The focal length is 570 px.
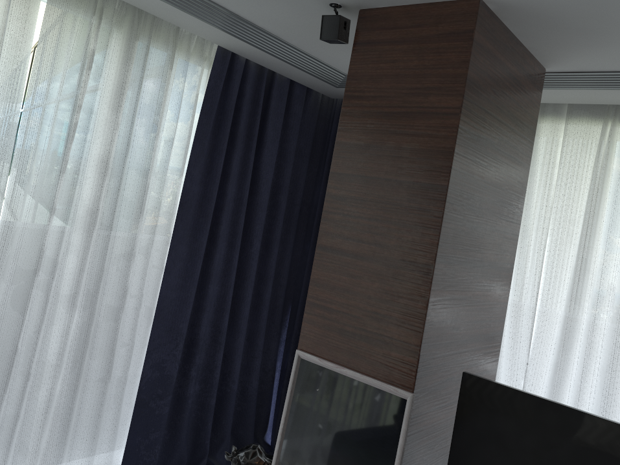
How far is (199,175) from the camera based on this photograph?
3227mm

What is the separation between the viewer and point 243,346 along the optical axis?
368 centimetres

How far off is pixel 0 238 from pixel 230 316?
60.8 inches

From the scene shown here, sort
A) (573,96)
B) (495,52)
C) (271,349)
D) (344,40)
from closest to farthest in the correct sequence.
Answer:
(495,52) → (344,40) → (573,96) → (271,349)

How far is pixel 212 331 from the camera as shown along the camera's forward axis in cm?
351

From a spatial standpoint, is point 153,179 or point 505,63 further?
point 153,179

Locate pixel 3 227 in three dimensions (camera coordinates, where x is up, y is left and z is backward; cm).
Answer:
(2, 131, -245)

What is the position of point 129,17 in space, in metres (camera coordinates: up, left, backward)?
(1.05, 0.88, -2.71)

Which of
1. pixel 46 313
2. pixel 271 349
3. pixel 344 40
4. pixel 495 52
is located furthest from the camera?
pixel 271 349

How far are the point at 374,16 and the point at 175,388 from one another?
2.40 meters

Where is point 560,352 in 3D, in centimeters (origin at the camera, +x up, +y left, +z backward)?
(-61, -129, -303)

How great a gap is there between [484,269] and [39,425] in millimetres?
2129

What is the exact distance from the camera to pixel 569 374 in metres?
3.07

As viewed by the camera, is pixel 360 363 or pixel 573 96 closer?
pixel 360 363

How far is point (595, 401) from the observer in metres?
2.99

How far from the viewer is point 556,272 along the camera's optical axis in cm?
311

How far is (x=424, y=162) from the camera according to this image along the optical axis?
1975 mm

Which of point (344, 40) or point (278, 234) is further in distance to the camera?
point (278, 234)

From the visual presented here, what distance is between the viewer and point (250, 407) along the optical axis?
3.85 m

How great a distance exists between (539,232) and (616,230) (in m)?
0.38

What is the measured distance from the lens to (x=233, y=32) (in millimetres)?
2783

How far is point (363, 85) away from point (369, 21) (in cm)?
26

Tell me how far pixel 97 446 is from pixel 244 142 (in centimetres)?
184
